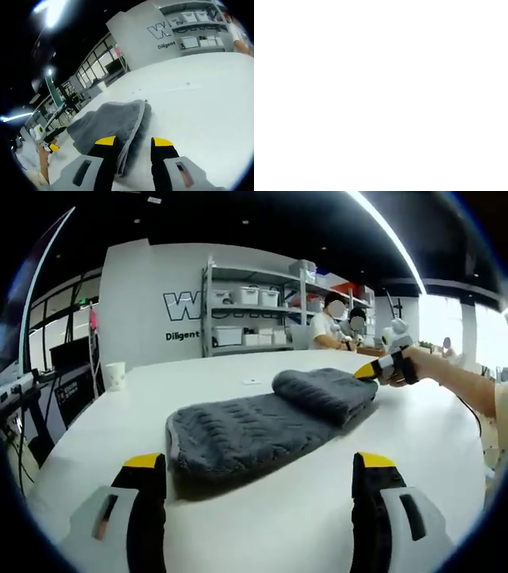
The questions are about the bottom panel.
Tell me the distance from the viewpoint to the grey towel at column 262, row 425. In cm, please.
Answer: Somewhere near 21.8 centimeters.
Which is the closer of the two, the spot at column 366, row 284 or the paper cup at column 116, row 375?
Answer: Pretty sure it's the paper cup at column 116, row 375.
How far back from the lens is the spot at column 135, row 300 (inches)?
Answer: About 69.9 inches.
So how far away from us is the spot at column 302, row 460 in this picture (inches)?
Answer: Around 6.7 inches.
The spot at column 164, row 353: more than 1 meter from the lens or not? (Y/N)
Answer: Y
